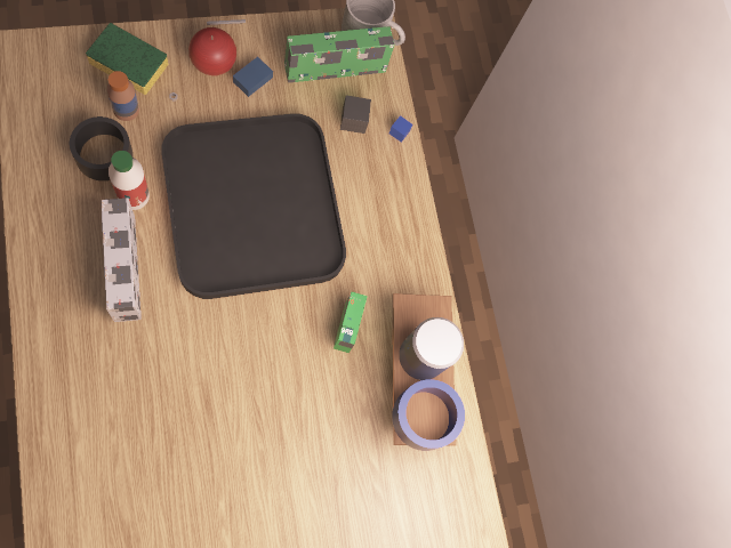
<question>What's the depth to the mug located at 371,15? (Unit: meters) Return JSON.</question>
<answer>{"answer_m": 1.48}</answer>
<question>From the camera, how far is pixel 106,231? (Unit: meters) Return JSON.</question>
<answer>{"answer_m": 1.20}</answer>
<question>What depth would a depth sensor at the camera report for the tray located at 251,206? (Unit: meters) Return JSON.</question>
<answer>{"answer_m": 1.34}</answer>
<question>What is the depth value of the box located at 350,322? (Unit: meters) Return JSON.</question>
<answer>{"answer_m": 1.23}</answer>
<question>how far is it the box located at 350,322 to the tray located at 251,206
(Unit: meters) Return JSON.</question>
<answer>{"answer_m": 0.27}</answer>
<question>Using depth, how far is the mug located at 371,15 from pixel 106,231? (Unit: meters) Return JSON.</question>
<answer>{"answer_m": 0.64}</answer>
<question>Where along the depth axis is pixel 266,185, counting from the camera? (Unit: meters) Return JSON.</question>
<answer>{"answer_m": 1.35}</answer>
<question>From this vantage point, how far off is pixel 193,45? (Unit: meters) Return JSON.</question>
<answer>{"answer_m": 1.34}</answer>
